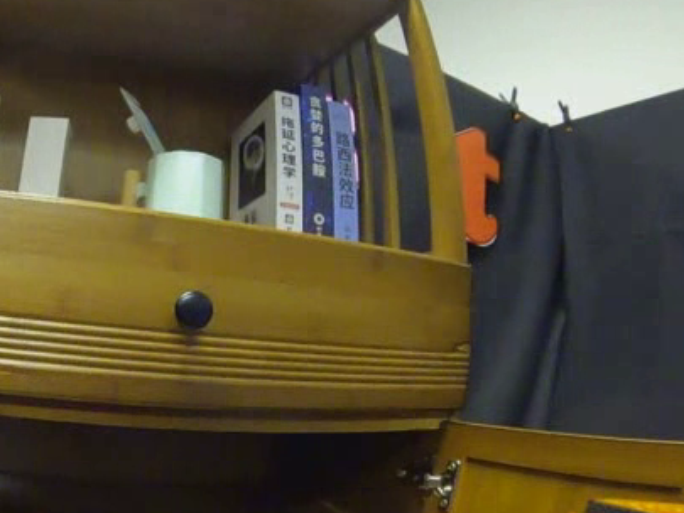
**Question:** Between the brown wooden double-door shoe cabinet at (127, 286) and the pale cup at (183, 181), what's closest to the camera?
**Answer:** the brown wooden double-door shoe cabinet

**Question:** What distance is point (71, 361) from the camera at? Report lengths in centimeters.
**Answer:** 28.9 centimeters

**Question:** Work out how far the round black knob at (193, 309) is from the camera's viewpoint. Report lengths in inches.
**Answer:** 13.0 inches

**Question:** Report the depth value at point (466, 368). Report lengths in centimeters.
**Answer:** 46.6 centimeters

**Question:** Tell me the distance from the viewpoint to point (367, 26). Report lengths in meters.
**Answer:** 0.691 meters

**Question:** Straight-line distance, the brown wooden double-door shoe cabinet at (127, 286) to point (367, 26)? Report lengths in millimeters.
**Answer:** 562 millimeters

